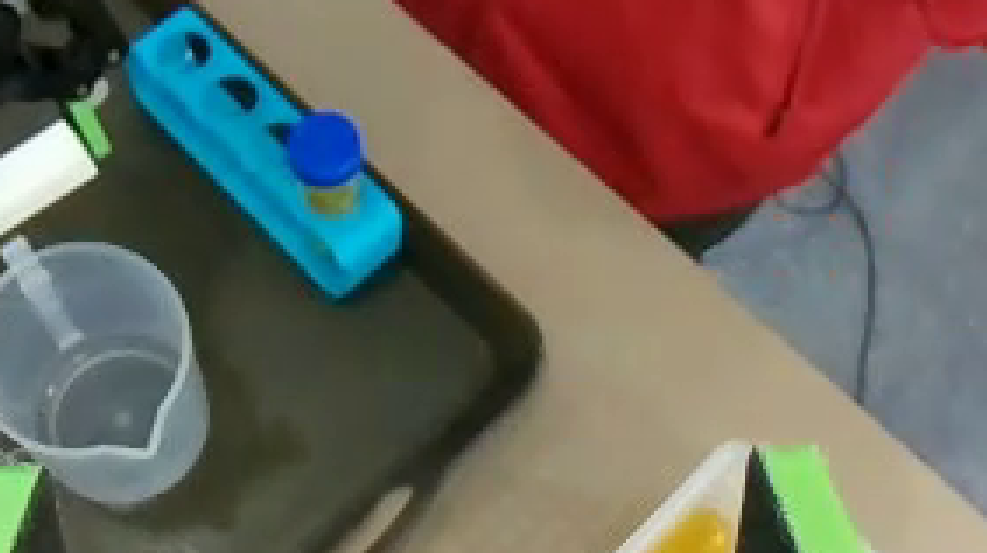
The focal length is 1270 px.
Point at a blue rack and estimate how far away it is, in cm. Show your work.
Pixel: (197, 85)
Opposite edges: (148, 34), (381, 267)
Size in pixels = sqrt((381 - 148)^2 + (267 - 34)^2) = 330 px
Actual size: about 17.4 cm
Distance = focal length * actual size / size in pixels = 1270 * 17.4 / 330 = 67.0 cm
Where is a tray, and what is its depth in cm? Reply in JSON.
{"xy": [348, 400], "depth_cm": 62.3}
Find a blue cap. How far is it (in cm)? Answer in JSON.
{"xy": [323, 138], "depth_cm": 57.0}
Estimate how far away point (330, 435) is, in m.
0.614
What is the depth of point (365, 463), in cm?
60.6
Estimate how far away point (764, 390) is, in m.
0.628
